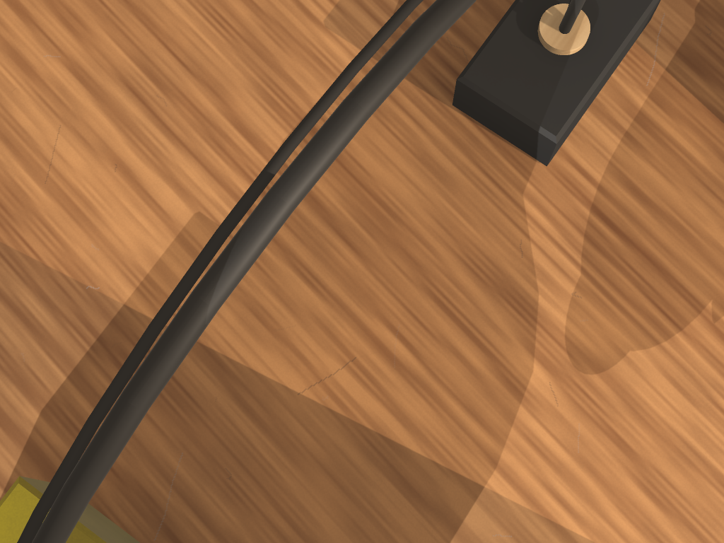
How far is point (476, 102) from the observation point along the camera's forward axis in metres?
0.496

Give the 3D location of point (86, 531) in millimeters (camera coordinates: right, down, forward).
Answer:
(-101, 96, 411)

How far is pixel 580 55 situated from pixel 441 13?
30.4cm

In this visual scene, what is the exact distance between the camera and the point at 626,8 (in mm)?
493

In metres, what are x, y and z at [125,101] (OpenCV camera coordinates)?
(-0.110, -0.079, 0.521)

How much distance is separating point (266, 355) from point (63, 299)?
0.311 ft

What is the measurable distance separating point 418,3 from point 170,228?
0.797ft

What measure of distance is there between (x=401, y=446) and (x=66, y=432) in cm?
14.5

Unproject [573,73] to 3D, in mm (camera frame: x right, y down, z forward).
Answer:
(92, -86, 486)

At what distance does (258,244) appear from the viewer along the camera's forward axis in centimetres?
18.3

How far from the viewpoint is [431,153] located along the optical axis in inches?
20.19

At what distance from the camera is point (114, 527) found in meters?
0.460

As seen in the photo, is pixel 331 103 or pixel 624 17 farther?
pixel 624 17

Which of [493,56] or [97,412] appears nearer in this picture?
[97,412]

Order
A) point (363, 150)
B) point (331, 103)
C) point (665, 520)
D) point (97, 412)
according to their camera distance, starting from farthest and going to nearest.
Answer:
1. point (363, 150)
2. point (665, 520)
3. point (331, 103)
4. point (97, 412)

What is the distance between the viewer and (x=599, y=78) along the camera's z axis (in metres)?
0.486

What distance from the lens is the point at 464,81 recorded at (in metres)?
0.487

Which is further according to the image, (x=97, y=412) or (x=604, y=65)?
(x=604, y=65)

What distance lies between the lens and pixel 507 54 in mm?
489

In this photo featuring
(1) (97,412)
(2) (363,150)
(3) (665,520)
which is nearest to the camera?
(1) (97,412)

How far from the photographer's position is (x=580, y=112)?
49.1cm

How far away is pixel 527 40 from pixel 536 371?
14.5cm

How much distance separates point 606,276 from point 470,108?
0.319ft
